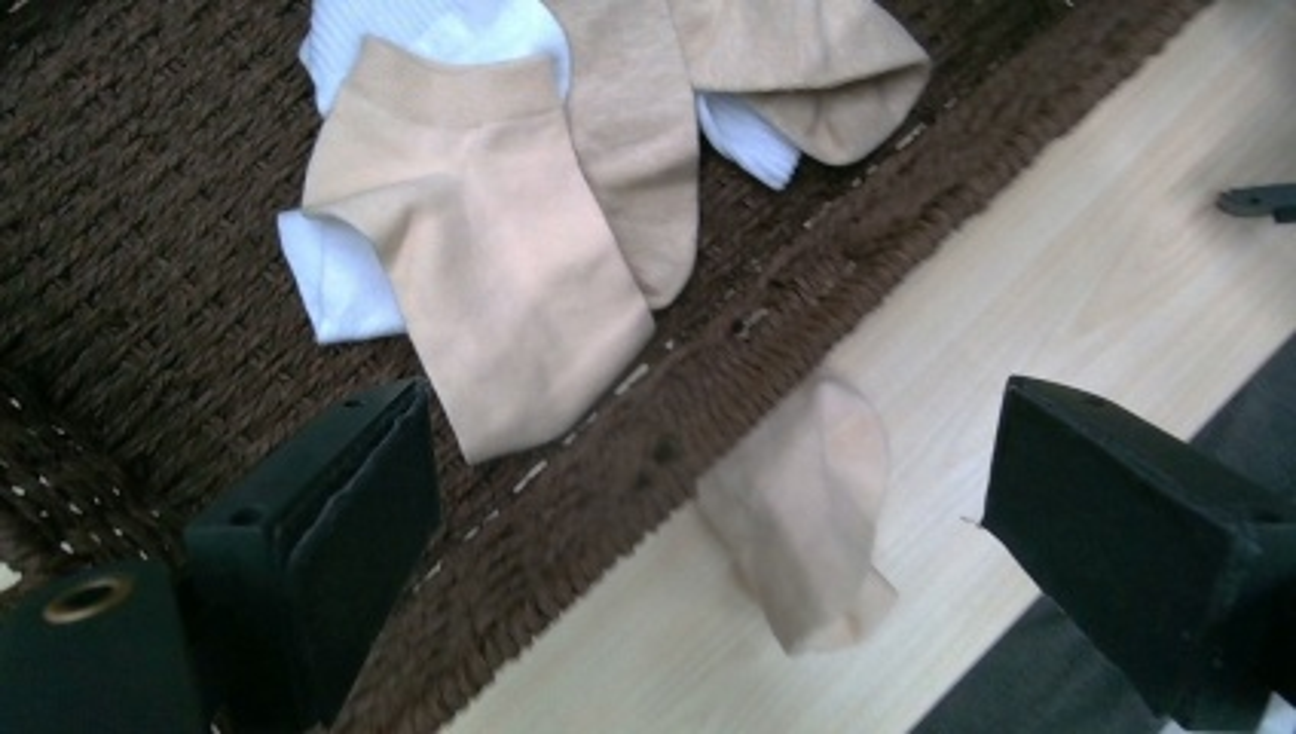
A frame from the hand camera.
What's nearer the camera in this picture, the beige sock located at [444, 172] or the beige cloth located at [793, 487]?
The beige sock
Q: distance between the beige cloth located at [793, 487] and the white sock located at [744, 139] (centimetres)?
13.8 centimetres
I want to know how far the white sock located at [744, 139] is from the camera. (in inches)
9.7 inches
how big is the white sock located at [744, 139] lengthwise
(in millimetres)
45 millimetres
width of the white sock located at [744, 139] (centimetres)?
1.9 centimetres
